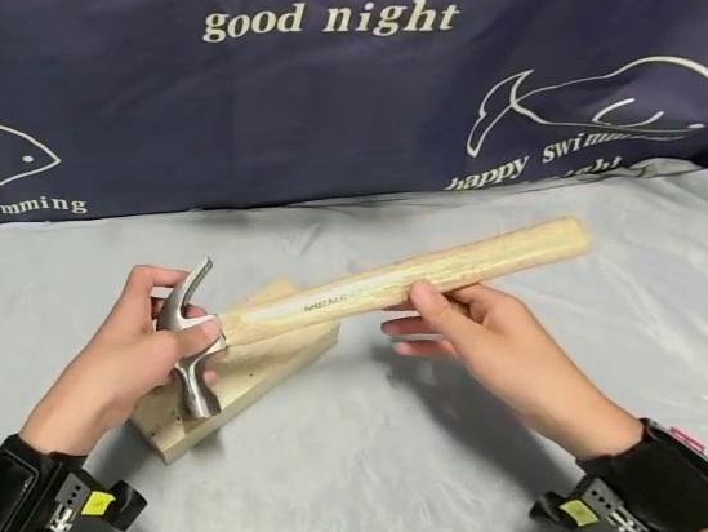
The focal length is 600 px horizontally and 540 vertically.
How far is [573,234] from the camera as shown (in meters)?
0.50

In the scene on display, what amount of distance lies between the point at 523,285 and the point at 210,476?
38.4 cm

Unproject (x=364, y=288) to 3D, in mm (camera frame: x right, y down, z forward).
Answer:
(6, 18, 466)

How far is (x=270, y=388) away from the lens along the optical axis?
53.7 centimetres

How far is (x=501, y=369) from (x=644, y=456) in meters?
0.09

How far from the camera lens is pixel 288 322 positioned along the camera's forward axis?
457mm

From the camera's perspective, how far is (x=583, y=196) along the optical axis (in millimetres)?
749

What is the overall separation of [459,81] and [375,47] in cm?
10.0

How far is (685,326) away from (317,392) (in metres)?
0.35

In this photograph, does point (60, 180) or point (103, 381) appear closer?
point (103, 381)

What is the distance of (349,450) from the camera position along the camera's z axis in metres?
0.53

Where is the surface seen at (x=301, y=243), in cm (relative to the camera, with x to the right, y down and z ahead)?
(-5.8, -2.7, 66.8)

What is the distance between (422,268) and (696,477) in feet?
0.66

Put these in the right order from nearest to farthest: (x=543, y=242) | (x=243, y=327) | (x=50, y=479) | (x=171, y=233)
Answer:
1. (x=50, y=479)
2. (x=243, y=327)
3. (x=543, y=242)
4. (x=171, y=233)

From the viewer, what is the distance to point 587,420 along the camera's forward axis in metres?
0.42

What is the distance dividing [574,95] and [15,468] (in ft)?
1.95

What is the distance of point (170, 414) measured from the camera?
478 mm

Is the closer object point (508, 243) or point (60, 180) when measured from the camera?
point (508, 243)

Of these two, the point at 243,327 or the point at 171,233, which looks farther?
the point at 171,233

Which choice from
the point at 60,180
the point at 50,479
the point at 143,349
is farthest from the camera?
the point at 60,180

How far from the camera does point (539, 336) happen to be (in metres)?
0.46

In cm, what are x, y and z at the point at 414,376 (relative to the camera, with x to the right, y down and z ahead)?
(5.1, 11.1, 58.5)

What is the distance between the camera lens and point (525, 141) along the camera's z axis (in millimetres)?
685
